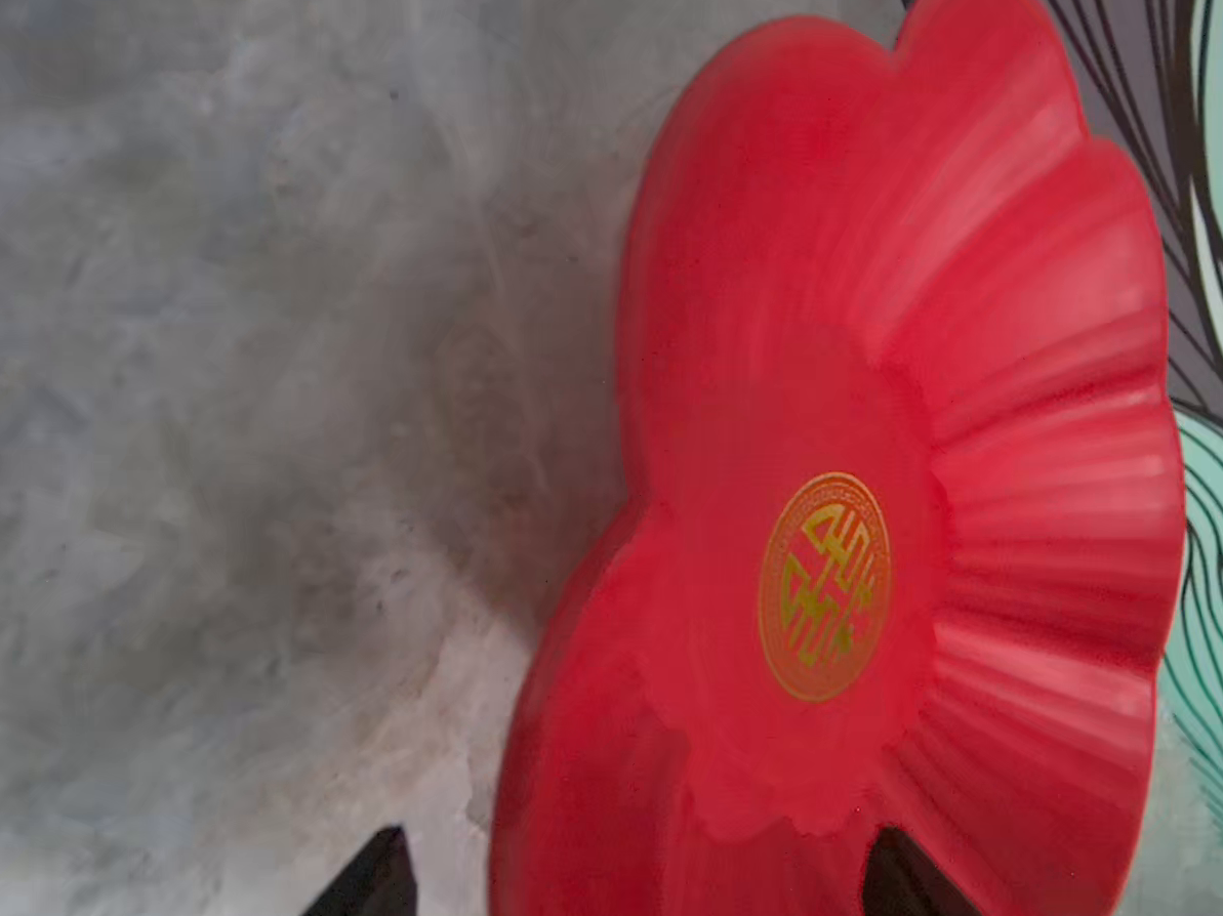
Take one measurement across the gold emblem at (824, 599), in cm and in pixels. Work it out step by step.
Physical size ~ 6.1 cm
Opposite edges: (817, 700), (833, 473)
Apparent size = sqrt((833 - 817)**2 + (700 - 473)**2) = 228 px
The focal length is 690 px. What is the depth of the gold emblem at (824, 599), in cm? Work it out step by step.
Depth = focal length * physical size / apparent size = 690 * 6.1 / 228 = 18.5 cm
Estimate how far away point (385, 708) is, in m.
0.12
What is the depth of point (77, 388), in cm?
9.3
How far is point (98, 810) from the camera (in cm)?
9.6
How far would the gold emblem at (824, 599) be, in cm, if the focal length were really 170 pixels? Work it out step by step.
Depth = focal length * physical size / apparent size = 170 * 6.1 / 228 = 4.5 cm
